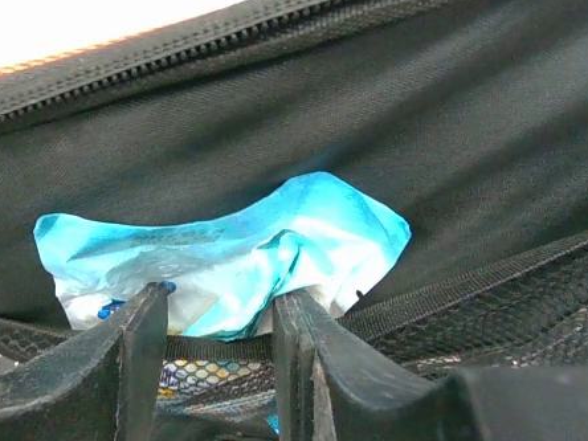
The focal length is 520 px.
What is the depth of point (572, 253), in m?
0.16
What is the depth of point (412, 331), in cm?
16.2
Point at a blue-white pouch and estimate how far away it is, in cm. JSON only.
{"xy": [318, 236], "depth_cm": 12.6}
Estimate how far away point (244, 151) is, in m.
0.11
